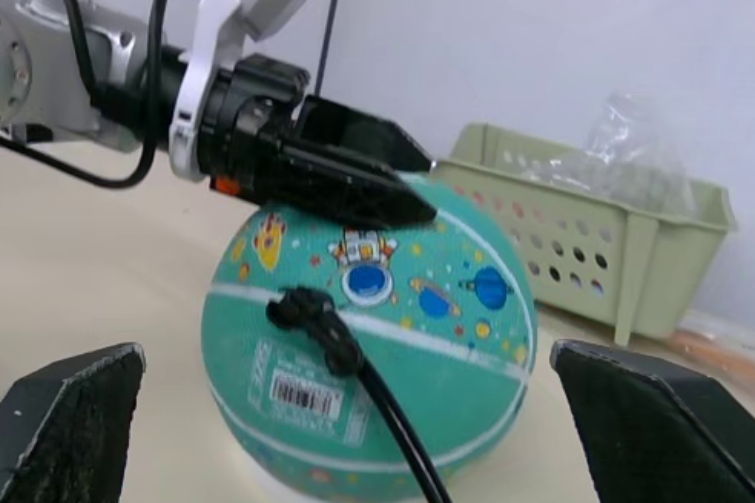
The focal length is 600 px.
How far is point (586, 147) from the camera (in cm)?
56.3
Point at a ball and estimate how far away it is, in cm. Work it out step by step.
Position in the image: (435, 298)
Opposite edges: (208, 381), (534, 311)
Span in the image = √((534 − 208)² + (381 − 311)²) = 333 px
Actual span ≈ 15.3 cm
Depth = focal length × actual span ÷ span in the image = 600 × 15.3 ÷ 333 = 27.6 cm
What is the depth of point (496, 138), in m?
0.721
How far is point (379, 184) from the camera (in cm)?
24.6
